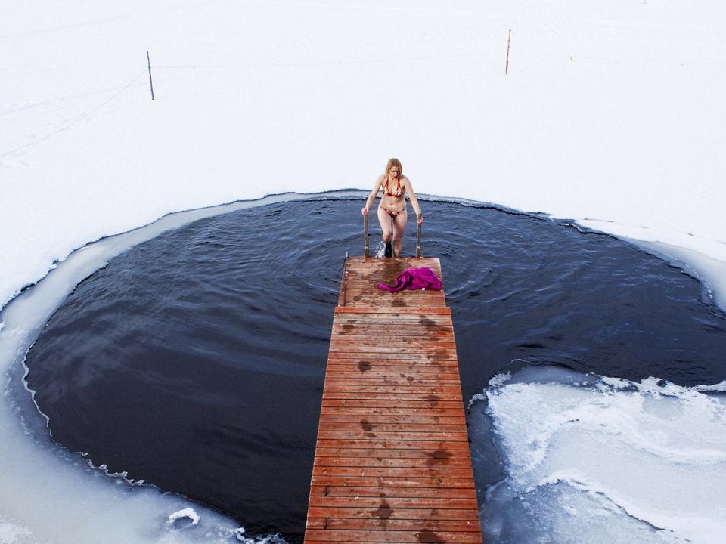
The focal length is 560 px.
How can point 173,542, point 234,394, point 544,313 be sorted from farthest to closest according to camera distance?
point 544,313
point 234,394
point 173,542

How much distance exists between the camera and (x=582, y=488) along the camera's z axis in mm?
6935

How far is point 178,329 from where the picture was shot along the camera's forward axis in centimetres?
1022

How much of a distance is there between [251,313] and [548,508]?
240 inches

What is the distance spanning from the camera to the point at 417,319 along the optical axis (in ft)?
28.2

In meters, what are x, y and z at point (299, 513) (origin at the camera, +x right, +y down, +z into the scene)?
(-0.76, 2.89, 6.78)

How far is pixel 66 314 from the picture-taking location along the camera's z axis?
10.8m

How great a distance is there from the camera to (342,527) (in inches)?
216

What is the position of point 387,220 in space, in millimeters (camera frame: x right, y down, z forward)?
(469, -979, 10686)

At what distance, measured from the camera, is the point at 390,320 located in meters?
8.63

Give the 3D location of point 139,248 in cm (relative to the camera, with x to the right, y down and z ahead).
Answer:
(-514, -55, 1319)

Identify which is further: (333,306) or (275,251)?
(275,251)

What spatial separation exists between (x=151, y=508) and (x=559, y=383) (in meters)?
6.04

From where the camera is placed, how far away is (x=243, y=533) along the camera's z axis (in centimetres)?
655

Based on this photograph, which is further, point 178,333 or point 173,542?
point 178,333

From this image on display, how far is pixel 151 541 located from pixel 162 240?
8288 millimetres

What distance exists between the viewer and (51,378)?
9.24 metres

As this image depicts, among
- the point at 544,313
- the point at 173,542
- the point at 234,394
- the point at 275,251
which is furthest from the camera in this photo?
the point at 275,251

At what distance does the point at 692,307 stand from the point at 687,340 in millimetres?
1206

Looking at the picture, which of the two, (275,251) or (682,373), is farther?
(275,251)

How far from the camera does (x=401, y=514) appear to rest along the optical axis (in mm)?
5575

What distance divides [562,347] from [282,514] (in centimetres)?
544

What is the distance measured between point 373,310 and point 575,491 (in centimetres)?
377
